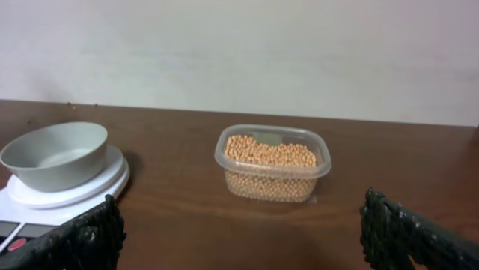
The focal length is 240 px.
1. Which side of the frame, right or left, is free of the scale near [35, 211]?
right
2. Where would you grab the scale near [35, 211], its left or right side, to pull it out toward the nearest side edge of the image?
left
